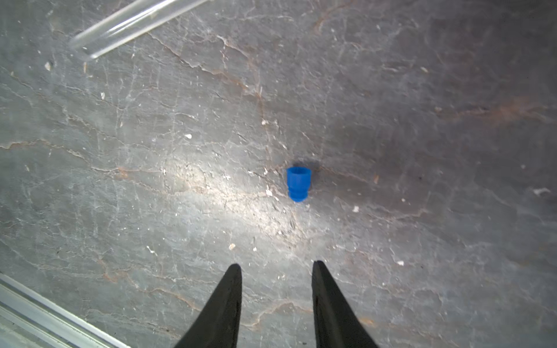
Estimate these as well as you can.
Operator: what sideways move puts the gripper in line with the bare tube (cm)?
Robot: Probably 8.9 centimeters to the left.
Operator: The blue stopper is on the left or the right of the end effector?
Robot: I'm going with right.
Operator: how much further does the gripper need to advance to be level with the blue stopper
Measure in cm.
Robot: Around 5.1 centimeters to go.
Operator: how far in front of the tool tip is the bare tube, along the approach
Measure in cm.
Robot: I'd say 9.7 centimeters.
